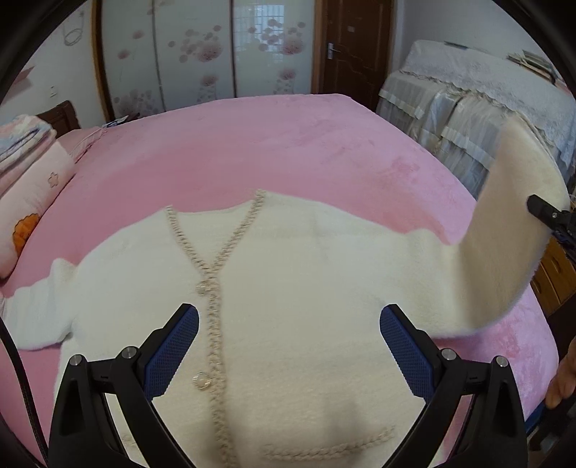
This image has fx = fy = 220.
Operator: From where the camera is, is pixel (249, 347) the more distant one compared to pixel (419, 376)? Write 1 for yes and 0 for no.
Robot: 1
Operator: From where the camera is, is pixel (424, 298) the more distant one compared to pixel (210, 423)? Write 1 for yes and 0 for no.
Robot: 1
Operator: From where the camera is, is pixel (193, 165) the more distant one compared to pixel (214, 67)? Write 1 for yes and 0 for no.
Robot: 0
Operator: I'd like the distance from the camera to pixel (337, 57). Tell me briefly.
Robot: The distance from the camera to pixel (337, 57) is 187.5 centimeters.
